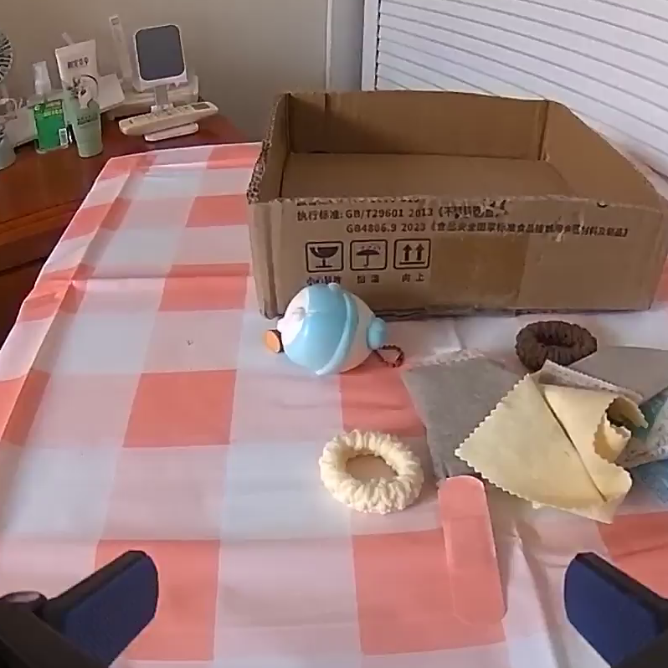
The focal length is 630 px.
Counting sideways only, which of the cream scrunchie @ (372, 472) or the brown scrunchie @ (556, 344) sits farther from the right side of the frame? the cream scrunchie
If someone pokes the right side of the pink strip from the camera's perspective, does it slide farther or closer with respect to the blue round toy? closer
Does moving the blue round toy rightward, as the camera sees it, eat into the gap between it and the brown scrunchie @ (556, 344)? yes
